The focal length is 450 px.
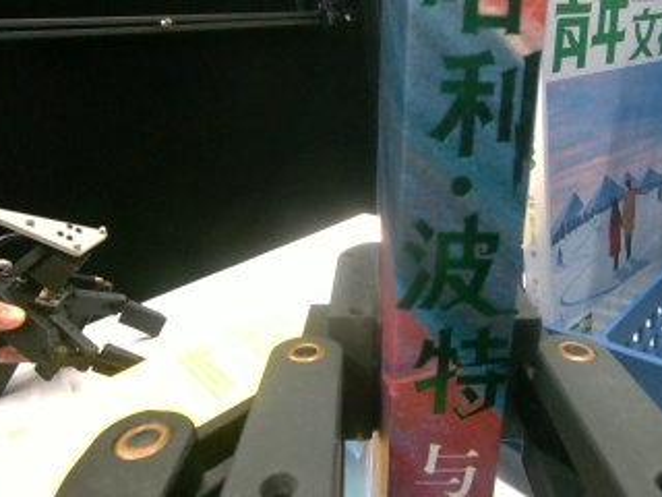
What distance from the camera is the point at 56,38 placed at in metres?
1.074

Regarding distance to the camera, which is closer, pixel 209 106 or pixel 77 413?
pixel 77 413

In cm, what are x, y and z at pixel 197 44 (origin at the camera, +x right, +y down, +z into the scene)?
(-35.9, -55.4, 125.6)

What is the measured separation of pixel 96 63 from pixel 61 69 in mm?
76

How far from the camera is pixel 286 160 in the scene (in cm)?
148.3

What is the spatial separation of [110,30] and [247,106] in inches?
15.15

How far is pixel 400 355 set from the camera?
6.5 cm

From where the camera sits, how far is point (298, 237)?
1.564 meters

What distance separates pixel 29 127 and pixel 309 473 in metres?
1.267

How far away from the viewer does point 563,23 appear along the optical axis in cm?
23.4

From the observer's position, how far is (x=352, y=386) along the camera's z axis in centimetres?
7.9

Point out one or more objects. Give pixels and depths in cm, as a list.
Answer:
- magazine (613, 156): 28.5 cm

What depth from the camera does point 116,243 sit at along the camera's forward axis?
1.227m

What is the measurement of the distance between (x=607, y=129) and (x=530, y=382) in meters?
0.270

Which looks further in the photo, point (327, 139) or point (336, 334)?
point (327, 139)

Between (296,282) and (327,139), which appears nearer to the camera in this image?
(296,282)

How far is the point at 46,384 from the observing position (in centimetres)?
41.2

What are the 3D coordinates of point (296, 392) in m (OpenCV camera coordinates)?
(-0.005, 0.020, 0.063)
